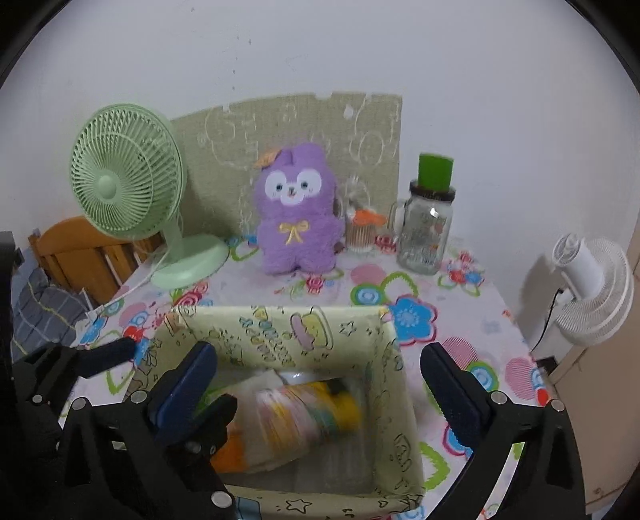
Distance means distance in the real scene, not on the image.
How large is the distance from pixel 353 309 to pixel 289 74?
1.346 ft

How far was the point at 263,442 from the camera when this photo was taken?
0.160 m

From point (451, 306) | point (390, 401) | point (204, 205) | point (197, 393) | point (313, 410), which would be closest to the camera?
point (197, 393)

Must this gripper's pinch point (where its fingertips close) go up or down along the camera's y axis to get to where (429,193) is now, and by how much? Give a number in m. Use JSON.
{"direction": "up", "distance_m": 0.152}

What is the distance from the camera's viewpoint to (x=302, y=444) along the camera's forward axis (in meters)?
0.158

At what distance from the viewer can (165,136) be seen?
0.230 metres

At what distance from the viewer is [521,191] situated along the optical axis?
39.5 cm

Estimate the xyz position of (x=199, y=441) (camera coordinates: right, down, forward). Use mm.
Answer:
(-52, 73, 80)

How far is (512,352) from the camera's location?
23.8 cm

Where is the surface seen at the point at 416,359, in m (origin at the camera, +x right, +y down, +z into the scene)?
(0.113, 0.098, 0.256)

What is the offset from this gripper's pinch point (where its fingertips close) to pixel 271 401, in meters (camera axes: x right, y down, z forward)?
(-0.038, 0.063, 0.043)

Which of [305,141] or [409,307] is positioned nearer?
[409,307]

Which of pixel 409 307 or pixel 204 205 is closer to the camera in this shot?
pixel 409 307

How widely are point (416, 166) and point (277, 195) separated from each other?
0.872 feet

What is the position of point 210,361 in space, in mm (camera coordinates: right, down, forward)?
(-50, 40, 101)

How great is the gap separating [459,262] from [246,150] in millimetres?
457

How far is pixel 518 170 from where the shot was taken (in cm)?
37.0

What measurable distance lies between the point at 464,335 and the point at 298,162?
366mm

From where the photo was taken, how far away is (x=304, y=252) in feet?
1.232

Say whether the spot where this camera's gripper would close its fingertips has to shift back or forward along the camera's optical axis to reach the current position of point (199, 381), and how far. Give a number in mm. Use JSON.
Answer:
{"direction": "back", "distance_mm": 41}

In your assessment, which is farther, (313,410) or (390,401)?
(313,410)

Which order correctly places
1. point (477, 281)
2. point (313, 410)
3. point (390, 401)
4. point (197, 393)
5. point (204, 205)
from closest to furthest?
point (197, 393) → point (390, 401) → point (313, 410) → point (477, 281) → point (204, 205)

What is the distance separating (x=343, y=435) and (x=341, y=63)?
525 mm

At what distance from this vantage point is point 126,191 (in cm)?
23.9

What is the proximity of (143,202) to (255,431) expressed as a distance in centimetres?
30.7

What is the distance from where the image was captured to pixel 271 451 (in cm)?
15.4

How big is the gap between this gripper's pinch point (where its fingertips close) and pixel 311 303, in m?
0.213
